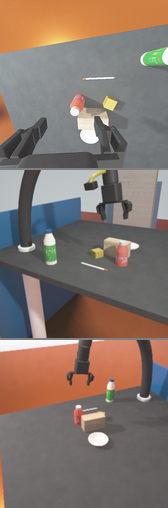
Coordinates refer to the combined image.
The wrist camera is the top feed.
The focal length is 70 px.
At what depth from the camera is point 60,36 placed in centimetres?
98.5

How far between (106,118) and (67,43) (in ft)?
1.10

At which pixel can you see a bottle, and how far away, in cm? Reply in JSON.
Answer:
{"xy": [77, 104], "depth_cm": 26.4}

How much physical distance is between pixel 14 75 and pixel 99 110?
1.454ft

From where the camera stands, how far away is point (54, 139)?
0.43 meters

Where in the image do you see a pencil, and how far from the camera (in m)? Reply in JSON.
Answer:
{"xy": [98, 78], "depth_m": 0.313}

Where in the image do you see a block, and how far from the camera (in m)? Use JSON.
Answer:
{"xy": [88, 118], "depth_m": 0.285}

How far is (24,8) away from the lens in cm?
95.7

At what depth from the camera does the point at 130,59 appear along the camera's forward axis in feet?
0.95

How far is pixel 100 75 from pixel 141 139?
37.9cm

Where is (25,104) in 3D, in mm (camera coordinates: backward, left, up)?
(-397, 314, -113)

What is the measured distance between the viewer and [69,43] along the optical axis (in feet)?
0.99

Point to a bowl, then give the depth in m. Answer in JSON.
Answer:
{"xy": [88, 136], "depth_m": 0.391}

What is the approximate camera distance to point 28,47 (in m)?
1.07

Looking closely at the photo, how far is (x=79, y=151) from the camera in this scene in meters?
0.43

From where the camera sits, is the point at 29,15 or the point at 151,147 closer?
the point at 151,147

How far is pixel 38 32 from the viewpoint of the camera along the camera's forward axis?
1007 millimetres

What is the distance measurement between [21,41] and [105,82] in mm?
1379

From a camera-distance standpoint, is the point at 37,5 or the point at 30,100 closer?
the point at 30,100

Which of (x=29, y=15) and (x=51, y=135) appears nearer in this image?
(x=51, y=135)

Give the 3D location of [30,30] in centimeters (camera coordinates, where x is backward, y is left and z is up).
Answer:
(-101.1, 73.3, 74.1)
